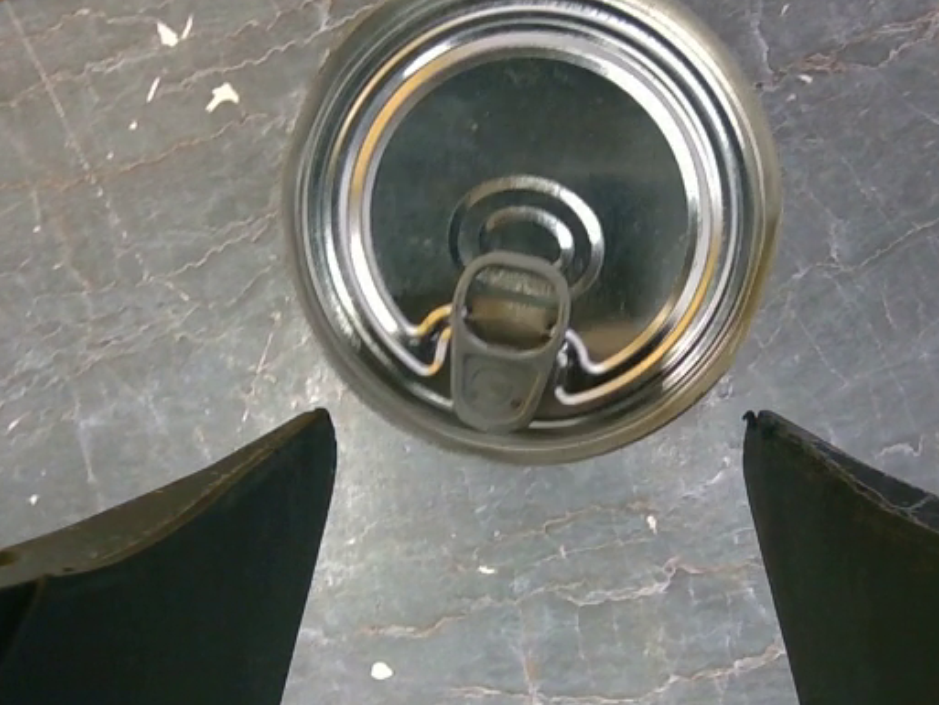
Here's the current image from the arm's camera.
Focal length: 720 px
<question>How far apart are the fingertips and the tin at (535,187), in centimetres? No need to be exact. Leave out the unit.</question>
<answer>5</answer>
